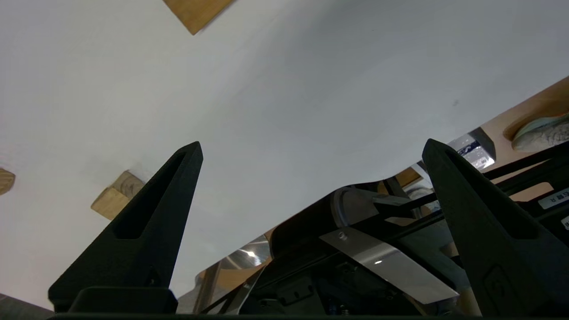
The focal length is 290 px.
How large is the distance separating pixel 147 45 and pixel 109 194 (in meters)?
0.18

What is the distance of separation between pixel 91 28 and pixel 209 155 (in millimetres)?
160

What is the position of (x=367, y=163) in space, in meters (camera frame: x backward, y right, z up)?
(-0.323, 0.093, -0.002)

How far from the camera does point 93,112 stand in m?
0.31

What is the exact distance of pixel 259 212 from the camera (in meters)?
0.38

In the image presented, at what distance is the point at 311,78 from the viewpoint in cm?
27.1

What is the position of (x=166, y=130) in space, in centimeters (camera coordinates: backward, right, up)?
(-31.6, -13.2, 3.5)

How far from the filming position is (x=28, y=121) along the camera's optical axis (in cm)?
31.9

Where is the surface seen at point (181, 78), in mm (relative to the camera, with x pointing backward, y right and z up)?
(-279, -101, 82)

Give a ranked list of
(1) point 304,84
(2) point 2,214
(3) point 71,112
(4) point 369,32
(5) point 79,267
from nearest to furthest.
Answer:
(5) point 79,267, (4) point 369,32, (1) point 304,84, (3) point 71,112, (2) point 2,214

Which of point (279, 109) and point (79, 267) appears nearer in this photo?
point (79, 267)

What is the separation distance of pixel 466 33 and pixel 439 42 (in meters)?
0.02

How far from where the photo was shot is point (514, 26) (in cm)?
23.5

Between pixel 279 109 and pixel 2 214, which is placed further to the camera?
pixel 2 214

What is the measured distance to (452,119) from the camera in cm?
28.6

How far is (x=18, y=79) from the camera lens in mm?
290

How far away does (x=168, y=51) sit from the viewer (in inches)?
10.41

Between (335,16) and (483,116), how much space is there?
0.581ft

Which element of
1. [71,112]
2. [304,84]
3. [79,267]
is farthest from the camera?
[71,112]

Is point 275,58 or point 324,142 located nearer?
point 275,58

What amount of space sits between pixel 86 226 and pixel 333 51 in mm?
427

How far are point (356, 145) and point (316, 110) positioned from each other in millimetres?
61

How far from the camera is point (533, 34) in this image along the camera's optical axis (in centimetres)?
23.7
